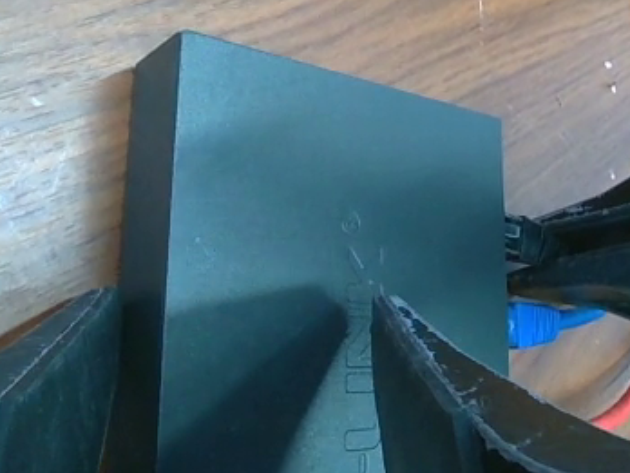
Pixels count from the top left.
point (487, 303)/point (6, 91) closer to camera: point (6, 91)
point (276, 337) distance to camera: 5.8 inches
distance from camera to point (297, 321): 5.9 inches
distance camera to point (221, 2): 7.0 inches
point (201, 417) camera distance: 5.3 inches
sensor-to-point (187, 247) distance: 5.4 inches
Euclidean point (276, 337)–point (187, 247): 1.1 inches
